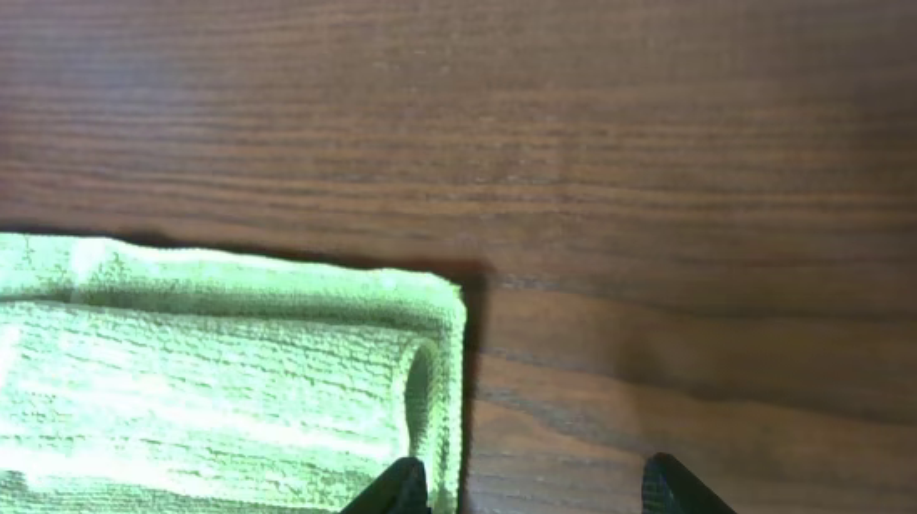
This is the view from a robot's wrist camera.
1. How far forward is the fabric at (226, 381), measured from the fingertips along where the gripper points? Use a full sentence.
The along-axis distance from the fingertips to the fabric at (226, 381) works out to 0.069 metres.
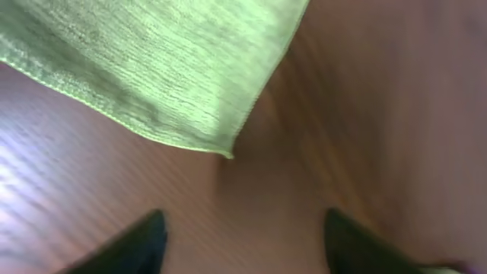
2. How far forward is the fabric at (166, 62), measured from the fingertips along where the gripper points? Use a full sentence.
The along-axis distance from the fingertips to the fabric at (166, 62) works out to 0.094 metres.
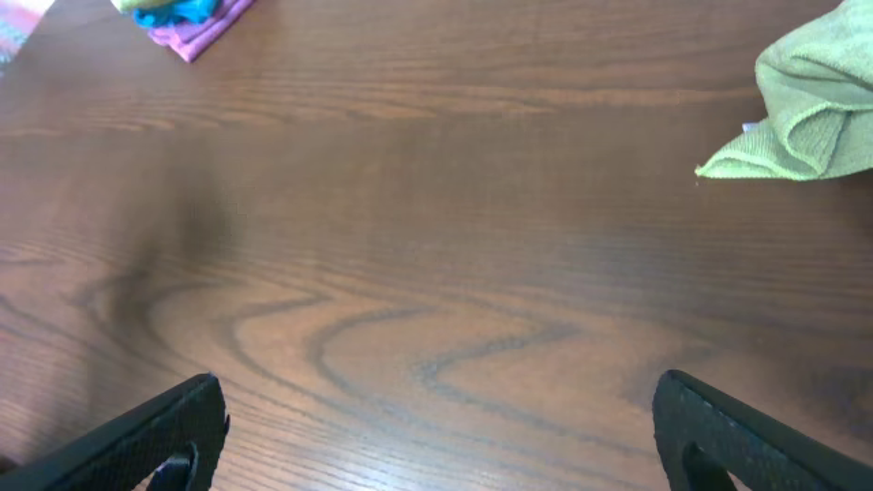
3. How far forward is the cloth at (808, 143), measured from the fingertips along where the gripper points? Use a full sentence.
The along-axis distance from the fingertips to the cloth at (808, 143) works out to 0.201 metres.
